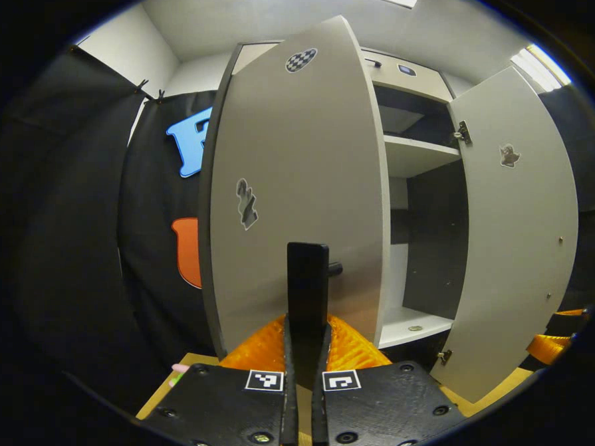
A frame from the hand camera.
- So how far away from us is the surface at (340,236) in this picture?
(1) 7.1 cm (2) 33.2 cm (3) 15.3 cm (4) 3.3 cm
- 3
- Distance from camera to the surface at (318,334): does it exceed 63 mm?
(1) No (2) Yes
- 2
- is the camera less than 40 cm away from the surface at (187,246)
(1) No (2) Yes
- 1
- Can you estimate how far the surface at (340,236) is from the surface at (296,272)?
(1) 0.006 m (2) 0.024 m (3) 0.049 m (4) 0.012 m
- 3
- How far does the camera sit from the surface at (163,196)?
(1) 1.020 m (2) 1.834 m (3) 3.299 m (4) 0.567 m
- 4
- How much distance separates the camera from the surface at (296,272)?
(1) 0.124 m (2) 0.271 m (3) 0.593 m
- 1
